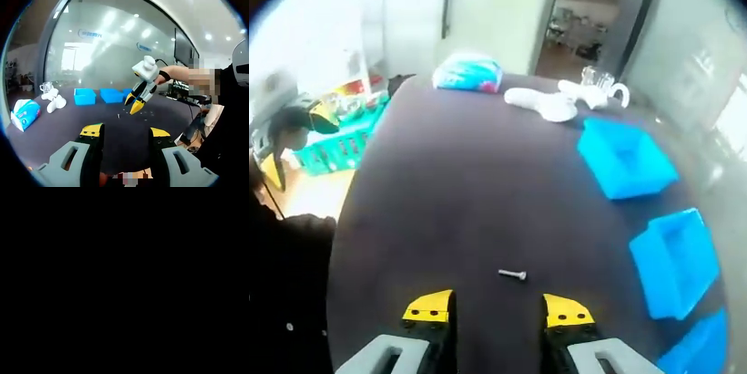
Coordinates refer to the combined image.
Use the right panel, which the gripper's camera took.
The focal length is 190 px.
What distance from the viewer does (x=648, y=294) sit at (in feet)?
0.490

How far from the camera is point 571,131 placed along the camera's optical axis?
32.4 centimetres

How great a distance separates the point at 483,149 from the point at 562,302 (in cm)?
21.7

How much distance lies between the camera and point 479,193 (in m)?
0.215

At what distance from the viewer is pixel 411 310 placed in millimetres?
68

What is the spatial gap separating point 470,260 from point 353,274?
126 millimetres

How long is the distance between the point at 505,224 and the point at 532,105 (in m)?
0.250

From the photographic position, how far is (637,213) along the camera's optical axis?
0.229m

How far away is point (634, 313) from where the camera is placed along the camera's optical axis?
0.463 ft

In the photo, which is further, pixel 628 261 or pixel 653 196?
pixel 653 196

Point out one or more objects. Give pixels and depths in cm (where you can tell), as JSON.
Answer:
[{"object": "glass cup", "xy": [605, 81]}, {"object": "dark table", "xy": [447, 189], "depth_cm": 21.4}, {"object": "tissue pack", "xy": [466, 73], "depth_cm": 34.3}, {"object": "single screw", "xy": [516, 274], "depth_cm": 16.0}, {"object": "green crate", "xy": [338, 143]}]

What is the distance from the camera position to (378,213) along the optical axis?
0.184m

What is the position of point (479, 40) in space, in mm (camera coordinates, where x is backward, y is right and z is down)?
(-1174, -146, -1135)

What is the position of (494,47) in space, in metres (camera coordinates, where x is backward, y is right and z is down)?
(-1.227, -0.036, -1.091)

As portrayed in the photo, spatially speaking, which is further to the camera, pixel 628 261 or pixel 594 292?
pixel 628 261

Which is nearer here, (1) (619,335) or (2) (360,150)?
(1) (619,335)

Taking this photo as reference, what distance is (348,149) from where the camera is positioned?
0.990 m

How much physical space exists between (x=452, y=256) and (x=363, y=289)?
0.099 m
